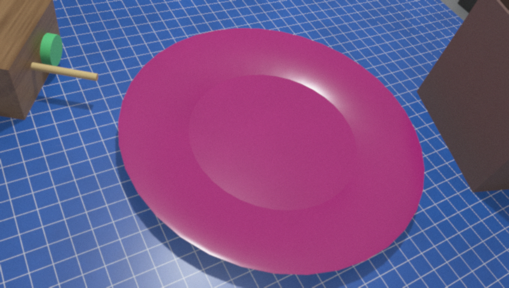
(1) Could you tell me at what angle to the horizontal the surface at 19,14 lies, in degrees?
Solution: 0
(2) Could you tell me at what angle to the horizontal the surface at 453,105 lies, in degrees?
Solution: 90
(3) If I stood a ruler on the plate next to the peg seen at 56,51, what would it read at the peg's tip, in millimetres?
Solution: 7
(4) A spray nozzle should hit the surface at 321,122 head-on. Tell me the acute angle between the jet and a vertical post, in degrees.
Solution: 0
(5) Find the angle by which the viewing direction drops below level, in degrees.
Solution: 51
